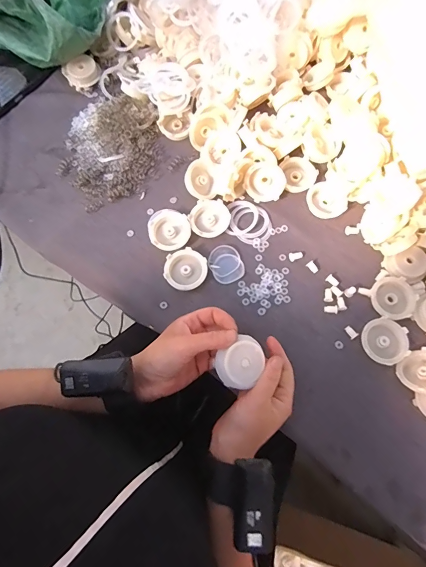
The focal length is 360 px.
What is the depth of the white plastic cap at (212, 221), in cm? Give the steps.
Opposite edges: (188, 218), (231, 218)
True size ≈ 5.8 cm
Size in the image = 231 - 188 = 43 px
Depth = focal length * true size / size in the image = 360 * 5.8 / 43 = 48.6 cm
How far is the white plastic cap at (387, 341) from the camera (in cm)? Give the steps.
Opposite edges: (360, 341), (409, 341)
True size ≈ 5.8 cm
Size in the image = 409 - 360 = 49 px
Depth = focal length * true size / size in the image = 360 * 5.8 / 49 = 42.6 cm
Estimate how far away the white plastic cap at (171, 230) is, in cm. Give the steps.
Opposite edges: (147, 230), (191, 230)
True size ≈ 5.8 cm
Size in the image = 191 - 147 = 44 px
Depth = focal length * true size / size in the image = 360 * 5.8 / 44 = 47.5 cm
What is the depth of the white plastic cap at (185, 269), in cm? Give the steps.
Opposite edges: (163, 269), (208, 269)
True size ≈ 5.7 cm
Size in the image = 208 - 163 = 45 px
Depth = focal length * true size / size in the image = 360 * 5.7 / 45 = 45.6 cm
